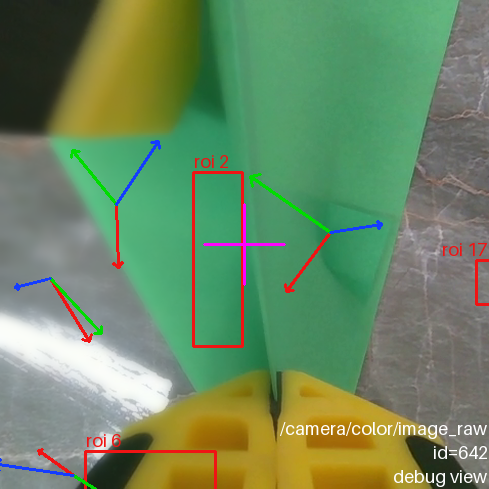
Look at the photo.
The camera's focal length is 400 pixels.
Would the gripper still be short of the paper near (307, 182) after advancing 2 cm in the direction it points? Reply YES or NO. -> YES
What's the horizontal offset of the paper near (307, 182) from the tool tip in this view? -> Roughly 0.7 cm right for the paper near (307, 182).
